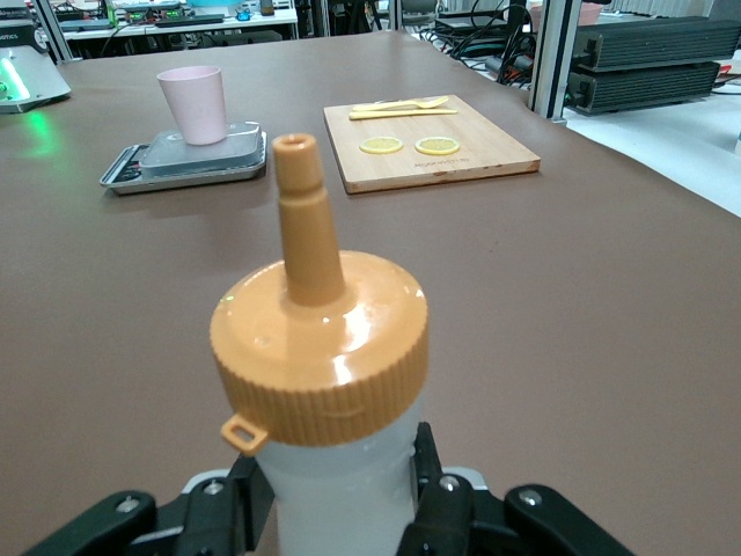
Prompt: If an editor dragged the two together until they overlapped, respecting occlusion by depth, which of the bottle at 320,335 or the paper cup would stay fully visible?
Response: The bottle

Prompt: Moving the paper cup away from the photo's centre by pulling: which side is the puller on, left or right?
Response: Left

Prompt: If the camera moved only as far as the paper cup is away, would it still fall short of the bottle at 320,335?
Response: No

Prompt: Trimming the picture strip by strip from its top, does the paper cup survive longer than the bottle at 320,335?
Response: No

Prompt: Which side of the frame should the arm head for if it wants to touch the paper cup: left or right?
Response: Left

